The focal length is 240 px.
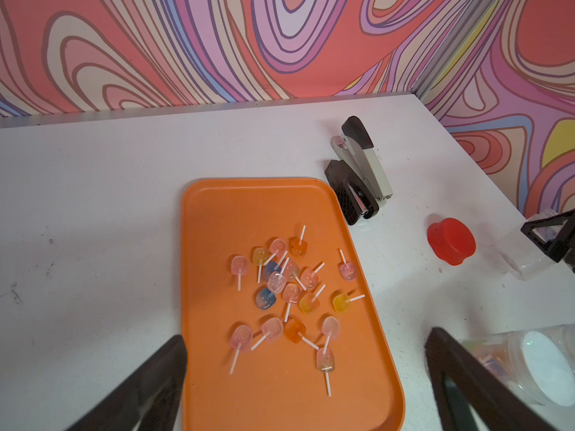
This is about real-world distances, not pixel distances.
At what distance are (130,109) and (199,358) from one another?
14.49 inches

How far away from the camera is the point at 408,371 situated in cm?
29.4

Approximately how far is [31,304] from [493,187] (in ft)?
2.583

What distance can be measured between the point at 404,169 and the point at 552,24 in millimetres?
391

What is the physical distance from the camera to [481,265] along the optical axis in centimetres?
40.8

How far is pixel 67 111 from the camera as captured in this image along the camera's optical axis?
1.188 feet

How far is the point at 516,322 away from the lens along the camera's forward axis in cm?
36.9

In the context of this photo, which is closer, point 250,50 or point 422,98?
point 250,50

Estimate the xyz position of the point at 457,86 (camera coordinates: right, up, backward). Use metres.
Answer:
(0.454, 0.324, -0.620)

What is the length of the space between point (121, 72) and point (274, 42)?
0.795 feet

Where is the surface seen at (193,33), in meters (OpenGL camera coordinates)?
(-0.137, 0.250, -0.356)

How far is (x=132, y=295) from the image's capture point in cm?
26.0

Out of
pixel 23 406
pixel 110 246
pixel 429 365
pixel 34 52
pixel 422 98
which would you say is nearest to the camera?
pixel 429 365

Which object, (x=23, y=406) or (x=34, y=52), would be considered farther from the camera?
(x=34, y=52)

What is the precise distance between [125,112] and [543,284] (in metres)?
0.774

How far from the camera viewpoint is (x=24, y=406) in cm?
20.5

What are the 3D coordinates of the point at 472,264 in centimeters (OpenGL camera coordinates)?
(32.1, -7.9, -40.5)

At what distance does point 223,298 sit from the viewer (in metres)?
0.278

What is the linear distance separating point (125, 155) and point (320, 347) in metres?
0.343

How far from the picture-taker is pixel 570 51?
437 millimetres

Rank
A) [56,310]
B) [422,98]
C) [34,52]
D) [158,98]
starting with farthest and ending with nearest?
1. [422,98]
2. [158,98]
3. [34,52]
4. [56,310]

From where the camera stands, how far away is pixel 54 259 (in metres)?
0.258
